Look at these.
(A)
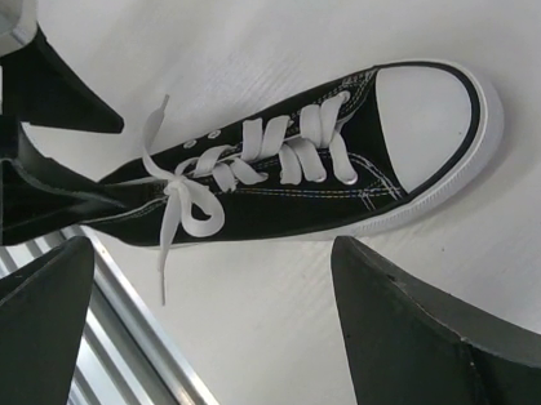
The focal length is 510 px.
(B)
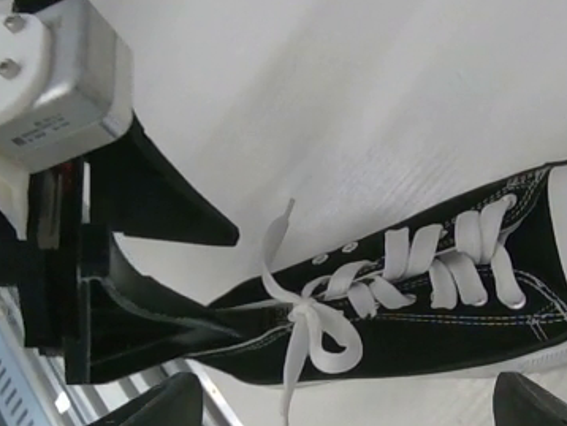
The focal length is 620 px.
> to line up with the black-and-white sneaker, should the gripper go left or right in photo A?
right
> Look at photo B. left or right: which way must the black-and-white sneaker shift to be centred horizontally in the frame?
left
